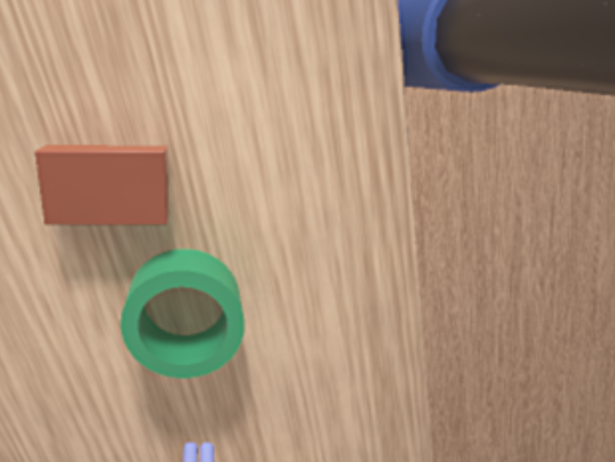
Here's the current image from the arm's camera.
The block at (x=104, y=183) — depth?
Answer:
around 32.8 centimetres
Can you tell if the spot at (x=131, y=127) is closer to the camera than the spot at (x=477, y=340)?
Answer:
yes
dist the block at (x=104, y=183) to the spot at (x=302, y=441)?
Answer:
around 34.8 centimetres
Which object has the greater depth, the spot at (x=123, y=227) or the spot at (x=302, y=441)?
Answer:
the spot at (x=302, y=441)
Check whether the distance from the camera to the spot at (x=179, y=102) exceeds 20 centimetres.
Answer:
yes
